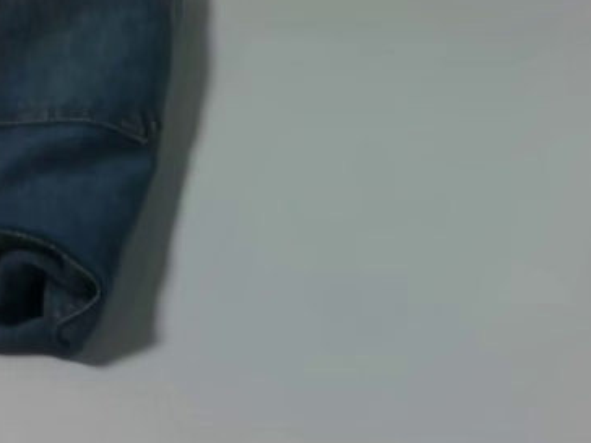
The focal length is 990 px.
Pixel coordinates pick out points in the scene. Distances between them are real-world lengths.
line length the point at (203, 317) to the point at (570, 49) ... 10.8 inches.
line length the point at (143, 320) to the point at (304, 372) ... 2.9 inches.
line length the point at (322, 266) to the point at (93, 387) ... 4.5 inches.
